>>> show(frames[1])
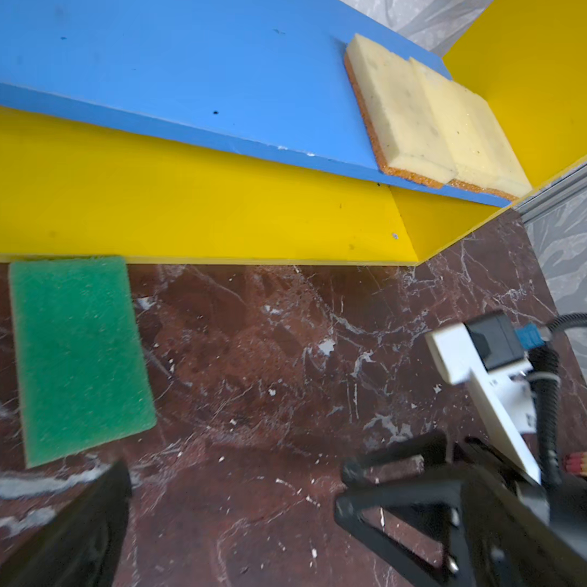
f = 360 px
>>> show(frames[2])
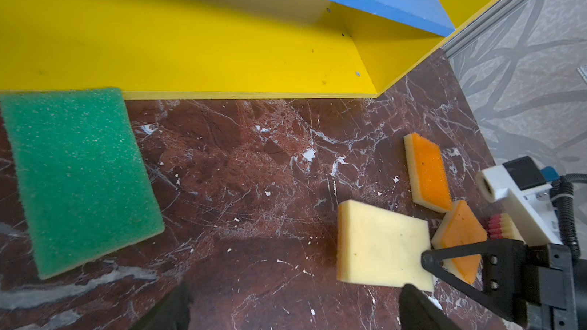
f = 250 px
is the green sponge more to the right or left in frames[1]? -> Left.
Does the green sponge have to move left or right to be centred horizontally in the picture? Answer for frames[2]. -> Right.
